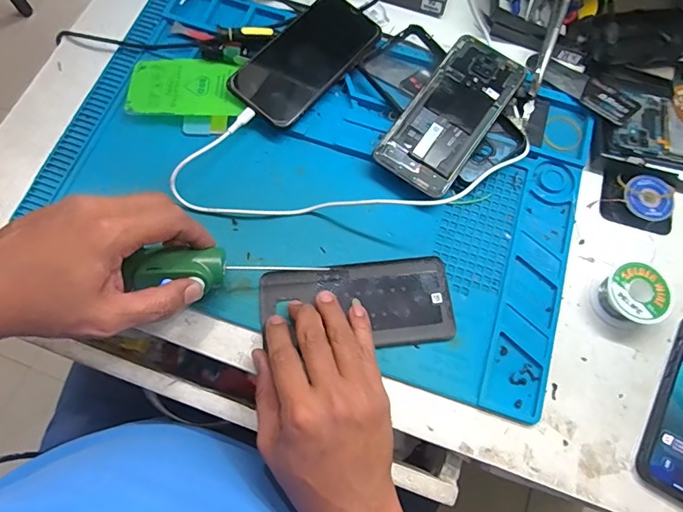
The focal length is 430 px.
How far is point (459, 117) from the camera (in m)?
0.399
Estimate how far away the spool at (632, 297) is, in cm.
36.7
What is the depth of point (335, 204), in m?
0.388
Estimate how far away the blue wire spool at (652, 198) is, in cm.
40.3
